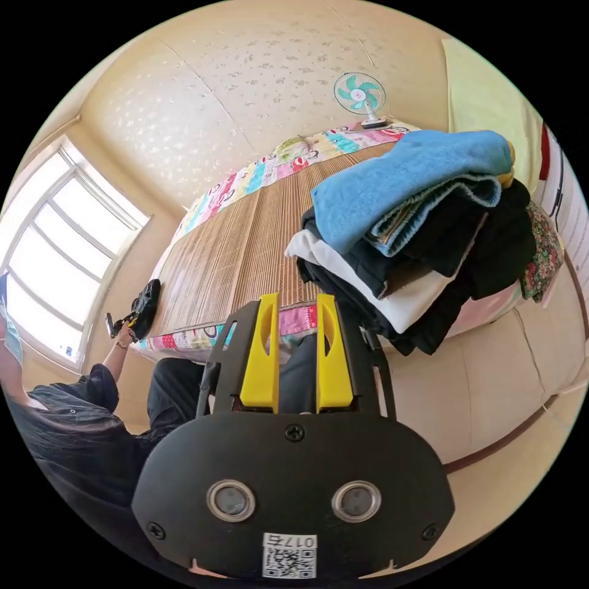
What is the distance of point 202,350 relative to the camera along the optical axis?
22.92 inches

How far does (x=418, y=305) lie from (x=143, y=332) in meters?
1.200

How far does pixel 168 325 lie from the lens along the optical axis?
2.232 ft

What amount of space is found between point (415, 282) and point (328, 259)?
171 millimetres

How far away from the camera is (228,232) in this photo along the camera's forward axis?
2.672 ft

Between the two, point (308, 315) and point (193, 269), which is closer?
point (308, 315)

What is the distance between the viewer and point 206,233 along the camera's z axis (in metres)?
0.967

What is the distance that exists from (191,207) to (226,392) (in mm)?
2294

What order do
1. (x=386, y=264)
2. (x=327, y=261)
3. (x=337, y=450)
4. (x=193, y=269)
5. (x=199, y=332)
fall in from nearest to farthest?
1. (x=337, y=450)
2. (x=386, y=264)
3. (x=327, y=261)
4. (x=199, y=332)
5. (x=193, y=269)

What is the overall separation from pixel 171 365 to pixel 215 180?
6.271 ft

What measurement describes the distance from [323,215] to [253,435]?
24.5 centimetres

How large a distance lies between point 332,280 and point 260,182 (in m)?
1.059

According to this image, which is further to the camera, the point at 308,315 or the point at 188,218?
the point at 188,218

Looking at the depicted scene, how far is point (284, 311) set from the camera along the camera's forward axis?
1.438 feet

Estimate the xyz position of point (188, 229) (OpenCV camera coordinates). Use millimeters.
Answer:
(-912, -621, 1240)

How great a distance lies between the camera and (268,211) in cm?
73.7

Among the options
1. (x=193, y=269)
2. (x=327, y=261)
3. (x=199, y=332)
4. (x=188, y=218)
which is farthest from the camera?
(x=188, y=218)

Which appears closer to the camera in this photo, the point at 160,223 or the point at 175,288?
the point at 175,288

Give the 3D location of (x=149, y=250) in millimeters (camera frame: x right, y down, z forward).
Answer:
(-1686, -599, 1524)

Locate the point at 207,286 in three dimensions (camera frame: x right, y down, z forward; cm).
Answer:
(-36.7, -6.5, 66.3)

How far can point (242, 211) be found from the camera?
2.854 feet

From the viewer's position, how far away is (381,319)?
301 mm

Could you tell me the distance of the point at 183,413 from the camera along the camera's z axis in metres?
0.450
